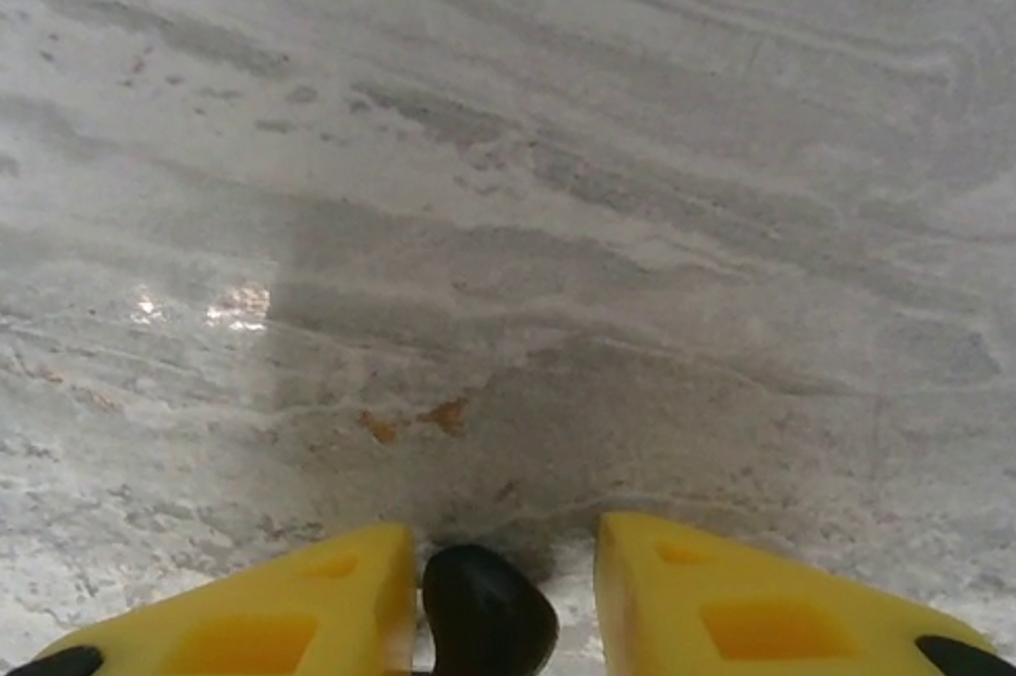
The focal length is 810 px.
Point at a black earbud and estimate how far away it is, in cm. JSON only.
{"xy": [486, 629], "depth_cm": 8.4}
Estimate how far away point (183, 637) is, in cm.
6.7
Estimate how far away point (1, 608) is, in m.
0.101
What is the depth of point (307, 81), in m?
0.074
